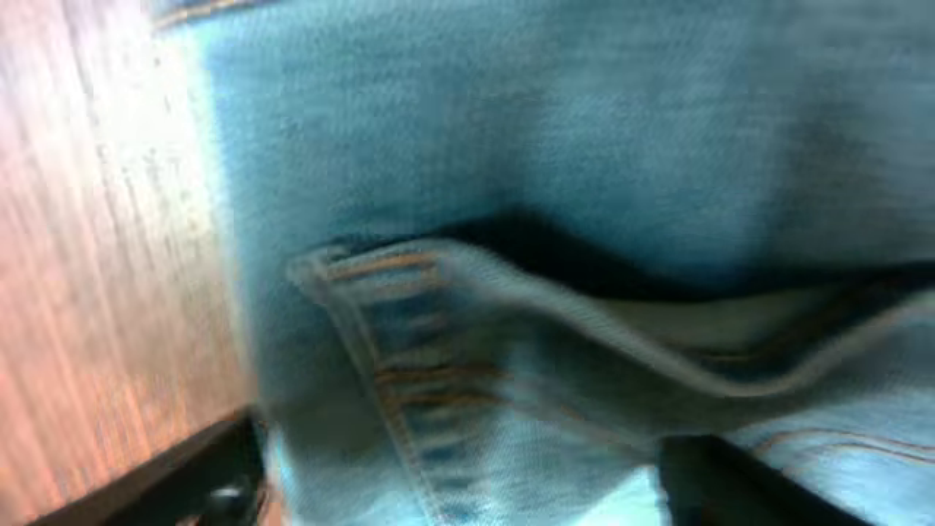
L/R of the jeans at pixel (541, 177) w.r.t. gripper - Right
